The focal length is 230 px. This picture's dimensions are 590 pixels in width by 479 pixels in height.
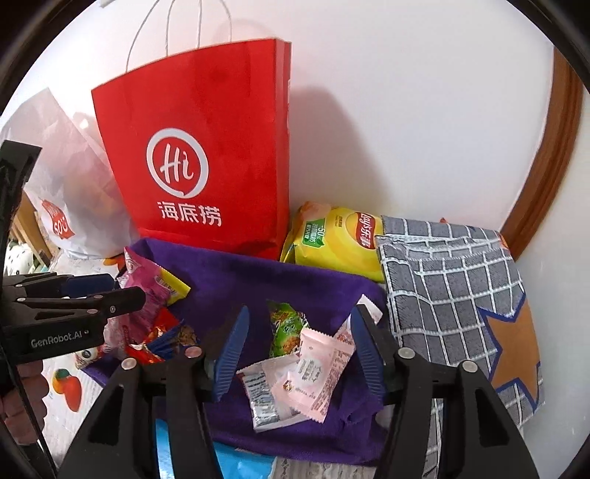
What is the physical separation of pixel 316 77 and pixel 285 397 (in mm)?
359

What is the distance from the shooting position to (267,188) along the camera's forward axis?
0.692 ft

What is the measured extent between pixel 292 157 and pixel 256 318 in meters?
0.229

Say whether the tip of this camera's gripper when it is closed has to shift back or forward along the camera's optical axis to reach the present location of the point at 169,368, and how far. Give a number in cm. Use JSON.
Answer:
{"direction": "back", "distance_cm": 6.7}

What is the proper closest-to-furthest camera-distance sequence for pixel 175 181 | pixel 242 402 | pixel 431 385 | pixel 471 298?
pixel 431 385 → pixel 242 402 → pixel 175 181 → pixel 471 298

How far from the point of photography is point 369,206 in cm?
35.9

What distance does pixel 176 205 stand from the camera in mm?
242

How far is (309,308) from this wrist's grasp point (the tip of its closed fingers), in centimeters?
14.1

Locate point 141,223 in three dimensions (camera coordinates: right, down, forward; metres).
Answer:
(-0.233, -0.040, 0.274)

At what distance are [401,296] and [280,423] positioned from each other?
0.175 meters

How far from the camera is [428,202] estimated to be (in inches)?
13.45

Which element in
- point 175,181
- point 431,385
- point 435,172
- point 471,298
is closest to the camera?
point 431,385

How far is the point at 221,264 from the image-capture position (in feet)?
0.921

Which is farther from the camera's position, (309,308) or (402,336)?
(309,308)

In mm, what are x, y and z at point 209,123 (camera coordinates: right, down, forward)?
(-80, -112, 167)

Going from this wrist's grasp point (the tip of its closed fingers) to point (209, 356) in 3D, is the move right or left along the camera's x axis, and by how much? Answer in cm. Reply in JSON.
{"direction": "left", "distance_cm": 3.4}

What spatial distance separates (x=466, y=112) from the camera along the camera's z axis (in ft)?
0.728

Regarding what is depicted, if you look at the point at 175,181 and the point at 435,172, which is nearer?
the point at 175,181

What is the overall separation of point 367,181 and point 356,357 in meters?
0.253

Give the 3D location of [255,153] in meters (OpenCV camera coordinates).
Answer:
(-0.039, -0.086, 0.185)

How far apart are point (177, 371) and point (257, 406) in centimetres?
15.2

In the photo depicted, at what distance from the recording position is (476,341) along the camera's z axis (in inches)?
8.28

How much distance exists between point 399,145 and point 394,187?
0.072 m

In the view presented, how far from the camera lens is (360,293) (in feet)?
0.838

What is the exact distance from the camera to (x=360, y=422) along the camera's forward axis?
152mm

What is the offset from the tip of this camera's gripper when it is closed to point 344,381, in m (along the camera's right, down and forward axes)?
(0.042, 0.089, 0.059)

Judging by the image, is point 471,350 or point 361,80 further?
point 361,80
